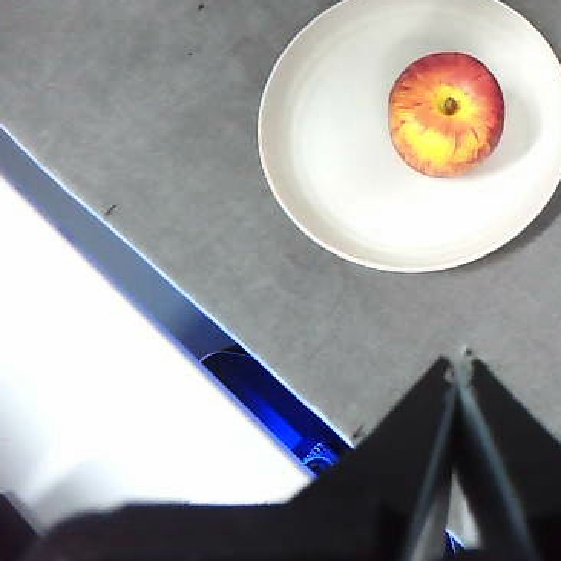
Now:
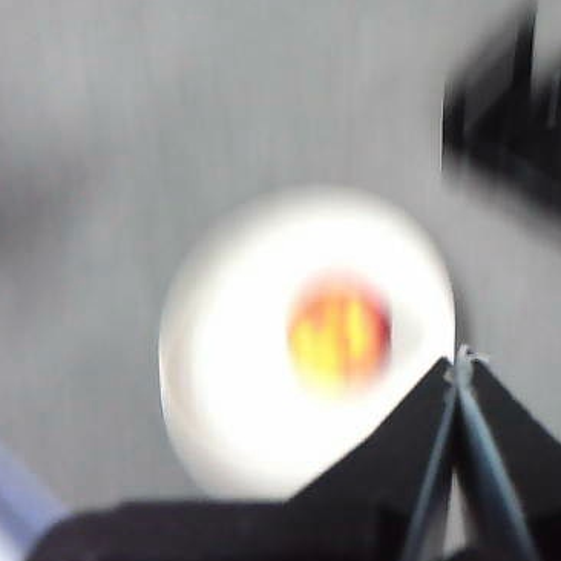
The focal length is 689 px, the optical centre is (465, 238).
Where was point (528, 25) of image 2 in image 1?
out of view
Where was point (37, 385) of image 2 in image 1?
[132, 150]
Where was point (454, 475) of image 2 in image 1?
on the gripper
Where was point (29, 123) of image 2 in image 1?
out of view
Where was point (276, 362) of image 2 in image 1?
[374, 140]
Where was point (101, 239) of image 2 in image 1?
out of view
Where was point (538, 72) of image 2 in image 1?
out of view
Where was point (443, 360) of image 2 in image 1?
on the gripper
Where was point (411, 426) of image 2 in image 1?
on the gripper
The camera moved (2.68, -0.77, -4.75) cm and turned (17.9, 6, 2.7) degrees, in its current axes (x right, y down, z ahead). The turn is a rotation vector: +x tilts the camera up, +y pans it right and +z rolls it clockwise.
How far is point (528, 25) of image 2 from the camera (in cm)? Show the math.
In image 1: out of view, so can't triangulate
Estimated depth ≈ 58.5 cm
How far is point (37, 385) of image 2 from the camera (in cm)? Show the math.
In image 1: (132, 150)
Lens distortion: small
With the camera's turn undone = (132, 150) rotated by (-17.9, -6, -2.7) degrees = (33, 388)
Shift in x = 33 - 37 = -4 px, too small to triangulate
Estimated depth ≈ 48.2 cm
